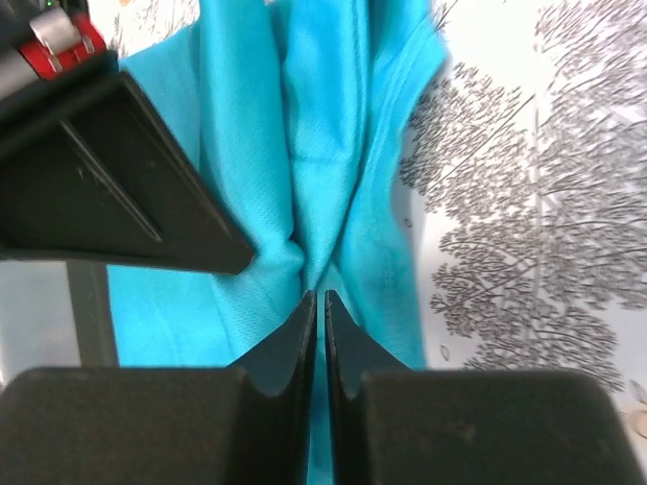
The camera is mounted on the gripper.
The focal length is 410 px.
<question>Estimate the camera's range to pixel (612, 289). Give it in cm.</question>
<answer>approximately 11.6 centimeters</answer>
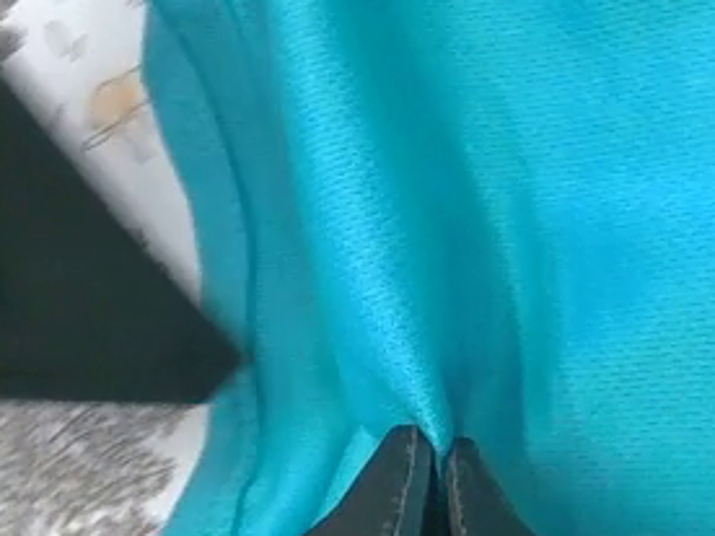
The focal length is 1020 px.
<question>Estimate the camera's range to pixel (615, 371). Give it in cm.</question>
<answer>approximately 16.7 centimeters</answer>
